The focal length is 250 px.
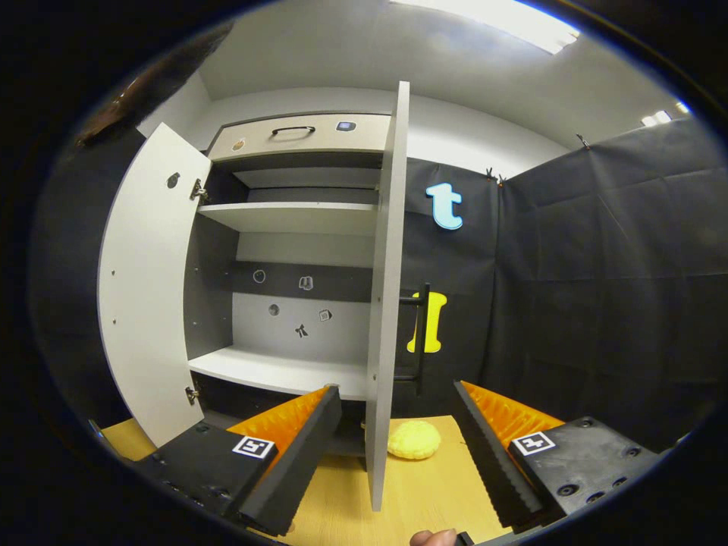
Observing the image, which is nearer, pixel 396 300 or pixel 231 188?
pixel 396 300

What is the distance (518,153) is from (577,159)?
2.965ft

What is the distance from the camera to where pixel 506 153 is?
1.30 metres

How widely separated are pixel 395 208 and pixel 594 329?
0.84 meters

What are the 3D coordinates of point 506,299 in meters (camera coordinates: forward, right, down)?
(0.985, 0.666, 0.138)

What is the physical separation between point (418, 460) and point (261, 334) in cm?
69.2

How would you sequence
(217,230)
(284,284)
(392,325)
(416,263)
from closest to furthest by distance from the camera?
(392,325)
(217,230)
(284,284)
(416,263)

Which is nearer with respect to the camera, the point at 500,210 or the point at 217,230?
the point at 217,230

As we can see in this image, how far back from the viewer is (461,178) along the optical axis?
114.5 cm

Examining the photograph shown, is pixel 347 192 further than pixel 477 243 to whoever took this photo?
No

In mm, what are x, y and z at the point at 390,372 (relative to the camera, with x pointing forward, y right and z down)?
(215, 24, 109)

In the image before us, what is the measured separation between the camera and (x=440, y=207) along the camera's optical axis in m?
1.10

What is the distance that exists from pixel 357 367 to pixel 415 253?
64.5 centimetres

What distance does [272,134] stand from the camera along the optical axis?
502 millimetres

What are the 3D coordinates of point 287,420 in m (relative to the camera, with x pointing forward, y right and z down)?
(0.096, -0.041, 0.082)

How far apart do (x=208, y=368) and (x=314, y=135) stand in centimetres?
70.7

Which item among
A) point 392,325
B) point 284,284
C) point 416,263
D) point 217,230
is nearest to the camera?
point 392,325

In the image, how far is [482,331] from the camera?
106.4cm

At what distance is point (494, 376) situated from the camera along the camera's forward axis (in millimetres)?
950

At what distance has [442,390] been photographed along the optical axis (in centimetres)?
103.8

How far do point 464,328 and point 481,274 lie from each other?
12.28 inches

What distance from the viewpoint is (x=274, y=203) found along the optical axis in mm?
512

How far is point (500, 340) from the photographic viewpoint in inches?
38.47
